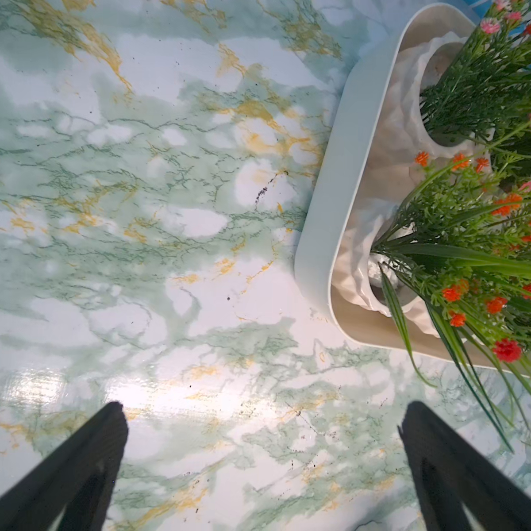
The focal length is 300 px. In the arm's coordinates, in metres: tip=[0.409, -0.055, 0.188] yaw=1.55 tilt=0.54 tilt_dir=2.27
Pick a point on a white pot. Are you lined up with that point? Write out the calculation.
White pot: pixel (423, 61)
Spot straight below the gripper: (175, 288)
Gap right in the image ≈ 0.163 m
Gap up in the image ≈ 0.159 m
Image right, in the arm's axes = (cos(yaw), sin(yaw)) = (cos(1.55), sin(1.55)) = (0.021, 1.000)
Image up, in the arm's axes = (-sin(yaw), cos(yaw)) = (-1.000, 0.021)
Move = gap right × image right + gap up × image up = 0.163 × (0.021, 1.000) + 0.159 × (-1.000, 0.021) = (-0.156, 0.166) m
New position = tip + move = (0.409, -0.055) + (-0.156, 0.166) = (0.253, 0.111) m
Distance to move = √((-0.156)² + 0.166²) = 0.228 m
Lined up (within 0.02 m)? 0.228 ≥ 0.02, so no
